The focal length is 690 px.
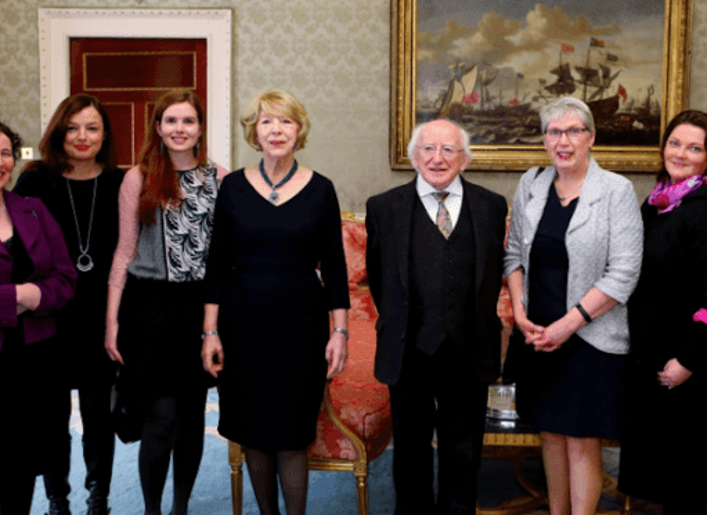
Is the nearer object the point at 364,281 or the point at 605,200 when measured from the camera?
the point at 605,200

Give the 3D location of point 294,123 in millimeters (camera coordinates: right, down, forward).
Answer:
(-196, -442, 2288)

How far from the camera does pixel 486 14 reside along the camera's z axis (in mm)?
5191

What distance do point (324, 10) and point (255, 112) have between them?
11.1 feet

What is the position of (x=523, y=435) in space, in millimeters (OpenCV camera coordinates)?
(662, 688, 2703)

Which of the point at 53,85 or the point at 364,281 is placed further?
the point at 53,85

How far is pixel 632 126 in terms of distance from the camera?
5190mm

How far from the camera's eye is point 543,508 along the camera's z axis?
9.67ft

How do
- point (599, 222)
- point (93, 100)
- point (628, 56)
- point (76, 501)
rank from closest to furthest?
point (599, 222) < point (93, 100) < point (76, 501) < point (628, 56)

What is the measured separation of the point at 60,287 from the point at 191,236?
0.44 metres

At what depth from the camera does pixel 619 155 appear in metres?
5.21

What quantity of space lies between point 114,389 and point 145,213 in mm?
705

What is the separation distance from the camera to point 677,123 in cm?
223

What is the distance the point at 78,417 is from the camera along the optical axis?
4.07 metres

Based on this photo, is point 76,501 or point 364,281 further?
point 364,281

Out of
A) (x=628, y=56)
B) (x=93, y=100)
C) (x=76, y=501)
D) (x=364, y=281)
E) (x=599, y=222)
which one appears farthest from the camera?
(x=628, y=56)

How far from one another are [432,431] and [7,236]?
151cm

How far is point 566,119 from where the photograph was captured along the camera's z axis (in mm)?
2163

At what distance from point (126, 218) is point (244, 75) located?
3.30 m

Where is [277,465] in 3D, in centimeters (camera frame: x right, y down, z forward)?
(-26, 72, 248)

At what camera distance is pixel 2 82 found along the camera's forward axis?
563cm

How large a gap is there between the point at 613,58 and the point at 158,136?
3948 mm

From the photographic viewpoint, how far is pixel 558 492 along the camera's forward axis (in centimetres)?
240
